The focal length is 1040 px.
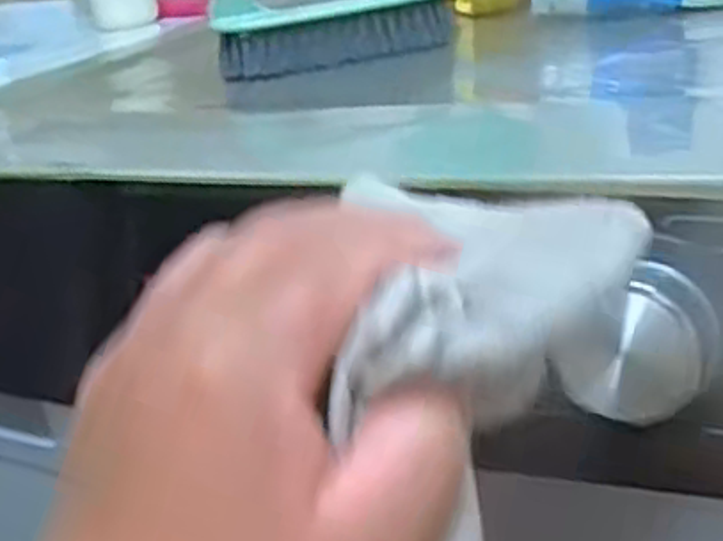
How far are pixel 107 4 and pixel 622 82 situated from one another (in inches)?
23.95

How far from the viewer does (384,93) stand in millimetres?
594

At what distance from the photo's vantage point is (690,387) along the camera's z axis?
1.003 ft

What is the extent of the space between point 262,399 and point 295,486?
0.020 m

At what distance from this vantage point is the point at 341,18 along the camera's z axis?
1.890ft

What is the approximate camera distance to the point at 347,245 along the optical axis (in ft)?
0.796

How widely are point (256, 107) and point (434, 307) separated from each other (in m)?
0.370

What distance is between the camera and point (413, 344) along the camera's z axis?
0.743ft

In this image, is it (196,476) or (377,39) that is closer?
(196,476)

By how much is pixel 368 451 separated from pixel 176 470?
0.041 meters

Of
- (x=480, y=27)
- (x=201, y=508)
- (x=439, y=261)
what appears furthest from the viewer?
(x=480, y=27)

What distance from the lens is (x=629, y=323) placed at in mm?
312

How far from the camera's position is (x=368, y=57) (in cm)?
58.3

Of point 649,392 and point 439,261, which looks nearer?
point 439,261

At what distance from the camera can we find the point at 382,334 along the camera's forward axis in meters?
0.226

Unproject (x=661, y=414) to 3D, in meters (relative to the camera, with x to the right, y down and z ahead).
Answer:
(0.089, 0.042, 0.307)

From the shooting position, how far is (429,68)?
1.965ft

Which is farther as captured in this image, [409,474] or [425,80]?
[425,80]

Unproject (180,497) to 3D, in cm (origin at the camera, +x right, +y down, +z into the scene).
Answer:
(-3.8, 4.8, 21.9)

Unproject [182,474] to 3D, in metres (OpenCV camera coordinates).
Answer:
(-0.038, 0.043, 0.220)

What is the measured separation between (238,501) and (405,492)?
36 millimetres

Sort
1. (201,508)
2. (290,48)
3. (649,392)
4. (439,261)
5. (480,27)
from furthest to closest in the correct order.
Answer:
(480,27) > (290,48) > (649,392) > (439,261) > (201,508)

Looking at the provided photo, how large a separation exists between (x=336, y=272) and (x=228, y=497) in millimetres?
56
